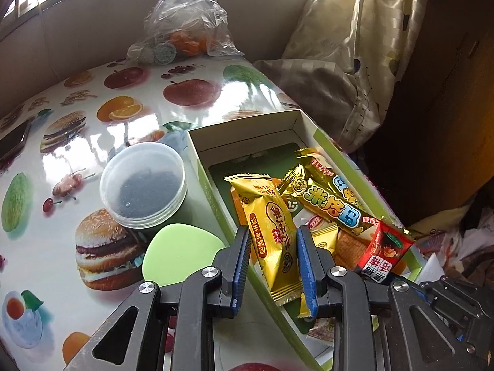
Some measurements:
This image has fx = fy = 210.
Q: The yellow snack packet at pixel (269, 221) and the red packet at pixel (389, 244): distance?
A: 3.9 inches.
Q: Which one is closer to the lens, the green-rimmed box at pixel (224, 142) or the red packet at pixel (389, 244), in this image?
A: The red packet.
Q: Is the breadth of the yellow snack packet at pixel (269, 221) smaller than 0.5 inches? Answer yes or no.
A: No.
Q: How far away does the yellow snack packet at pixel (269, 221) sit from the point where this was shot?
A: 4.3 inches.
